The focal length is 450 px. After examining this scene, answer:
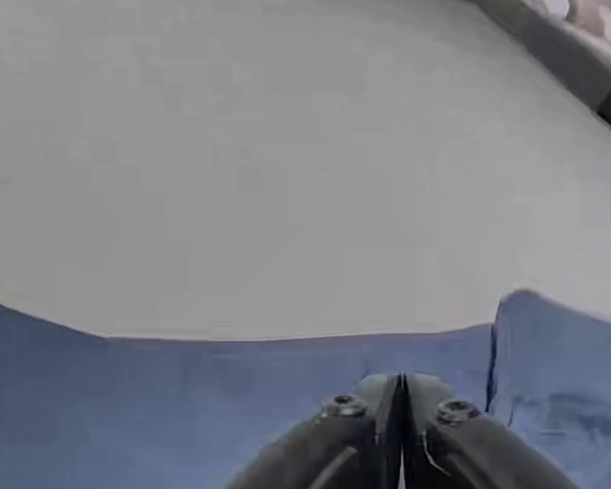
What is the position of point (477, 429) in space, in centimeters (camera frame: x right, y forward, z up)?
(3.2, 8.1, -3.8)

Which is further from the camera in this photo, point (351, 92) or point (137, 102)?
point (351, 92)

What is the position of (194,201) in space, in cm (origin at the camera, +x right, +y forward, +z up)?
(-7.6, 30.3, 2.7)

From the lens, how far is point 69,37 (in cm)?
40.3

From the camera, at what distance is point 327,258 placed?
302 millimetres

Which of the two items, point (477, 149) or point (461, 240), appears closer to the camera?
point (461, 240)

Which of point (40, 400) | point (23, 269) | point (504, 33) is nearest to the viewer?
point (40, 400)

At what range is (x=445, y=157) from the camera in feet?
1.46

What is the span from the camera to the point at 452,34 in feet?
2.78

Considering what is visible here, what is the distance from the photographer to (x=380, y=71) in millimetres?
560

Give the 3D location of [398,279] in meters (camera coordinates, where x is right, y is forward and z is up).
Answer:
(0.063, 0.306, -0.025)

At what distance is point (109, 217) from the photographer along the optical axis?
27.2 centimetres

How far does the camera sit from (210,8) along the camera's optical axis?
550 mm

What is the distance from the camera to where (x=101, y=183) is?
28.9 cm

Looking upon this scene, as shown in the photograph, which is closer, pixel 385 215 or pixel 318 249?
pixel 318 249

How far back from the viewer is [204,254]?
27.5 centimetres

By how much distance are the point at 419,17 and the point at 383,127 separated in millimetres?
558

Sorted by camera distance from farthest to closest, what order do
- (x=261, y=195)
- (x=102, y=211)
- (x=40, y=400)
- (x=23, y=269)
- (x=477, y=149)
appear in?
(x=477, y=149) > (x=261, y=195) > (x=102, y=211) > (x=23, y=269) > (x=40, y=400)

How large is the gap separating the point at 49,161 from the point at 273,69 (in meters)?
0.27

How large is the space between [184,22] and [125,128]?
23.9 centimetres

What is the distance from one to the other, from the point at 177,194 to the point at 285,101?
0.18 meters

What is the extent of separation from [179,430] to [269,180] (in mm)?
199

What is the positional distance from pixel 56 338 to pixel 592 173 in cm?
65.6
